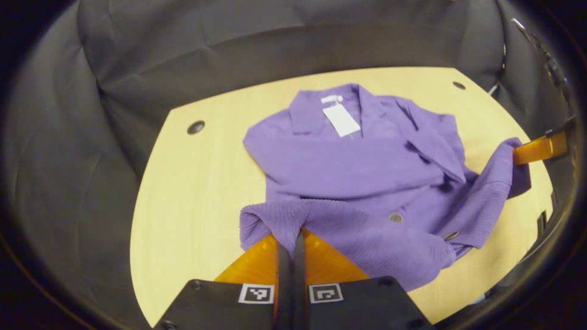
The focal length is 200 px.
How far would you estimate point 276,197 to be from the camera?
32.4 centimetres

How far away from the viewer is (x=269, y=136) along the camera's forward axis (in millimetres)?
413

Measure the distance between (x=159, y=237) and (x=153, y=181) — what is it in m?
0.177

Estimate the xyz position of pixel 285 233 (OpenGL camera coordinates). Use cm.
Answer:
(-0.5, -5.1, -12.0)

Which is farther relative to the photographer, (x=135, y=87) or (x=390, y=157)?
(x=135, y=87)

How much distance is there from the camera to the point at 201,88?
1.932 feet

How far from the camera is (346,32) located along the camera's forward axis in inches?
16.97

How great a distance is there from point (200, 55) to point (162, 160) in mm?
392

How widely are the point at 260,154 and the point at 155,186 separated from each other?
29.9 cm

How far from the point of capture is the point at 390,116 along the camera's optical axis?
15.45 inches

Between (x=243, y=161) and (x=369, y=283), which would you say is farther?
(x=243, y=161)

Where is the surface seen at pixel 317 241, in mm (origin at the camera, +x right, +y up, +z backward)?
(16, -57, -118)

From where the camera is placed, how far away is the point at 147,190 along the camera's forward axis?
0.396 metres

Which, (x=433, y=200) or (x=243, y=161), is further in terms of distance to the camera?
(x=243, y=161)

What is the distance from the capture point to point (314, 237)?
0.123 meters

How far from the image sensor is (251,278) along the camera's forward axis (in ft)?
0.256

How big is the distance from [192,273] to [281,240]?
0.292 meters
